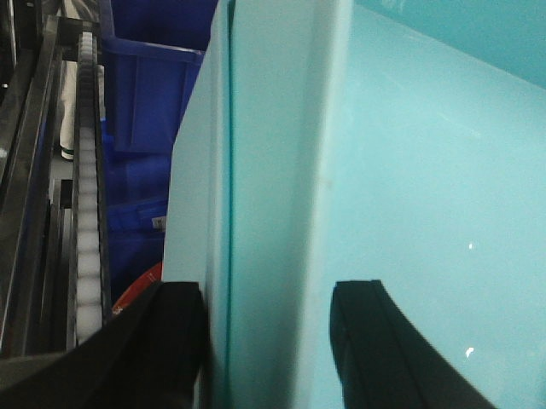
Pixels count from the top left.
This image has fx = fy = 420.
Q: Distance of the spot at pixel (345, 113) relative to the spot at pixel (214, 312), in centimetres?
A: 13.9 cm
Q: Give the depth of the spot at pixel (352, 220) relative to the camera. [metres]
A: 0.214 m
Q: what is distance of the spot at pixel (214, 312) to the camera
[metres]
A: 0.104 m
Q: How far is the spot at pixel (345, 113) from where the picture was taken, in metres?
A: 0.213 m
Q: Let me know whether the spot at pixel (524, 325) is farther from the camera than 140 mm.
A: yes
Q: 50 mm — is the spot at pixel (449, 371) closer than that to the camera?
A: no
